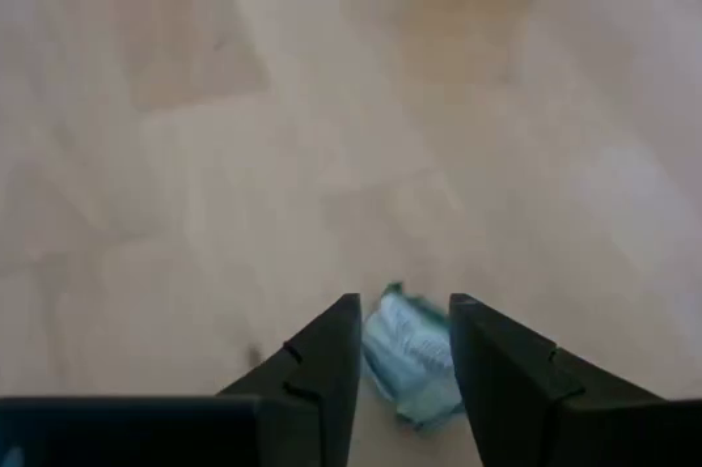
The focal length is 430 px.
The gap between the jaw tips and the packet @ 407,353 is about 15 mm.
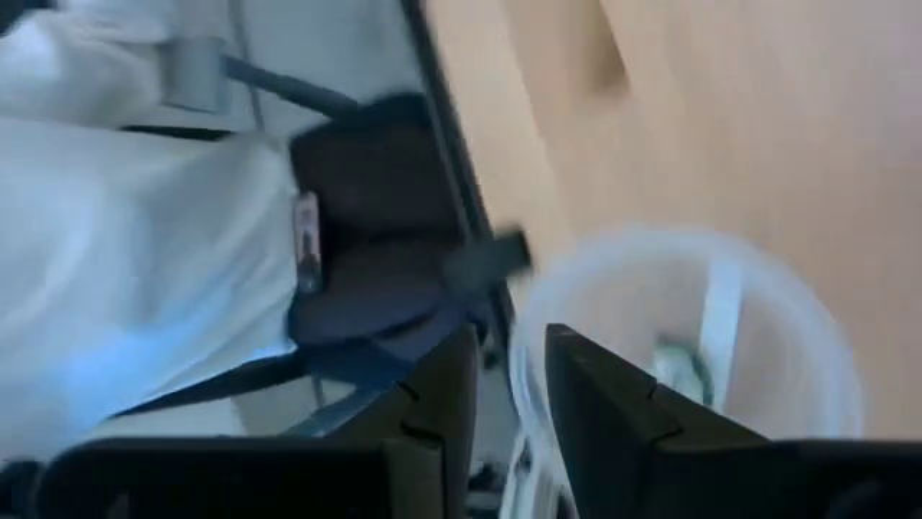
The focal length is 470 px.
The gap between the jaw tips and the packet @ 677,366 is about 111 mm.
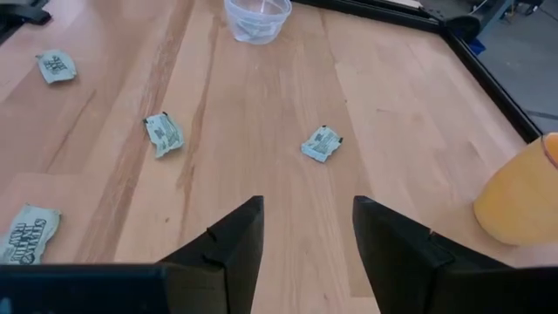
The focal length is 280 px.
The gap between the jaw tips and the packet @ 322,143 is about 220 mm.
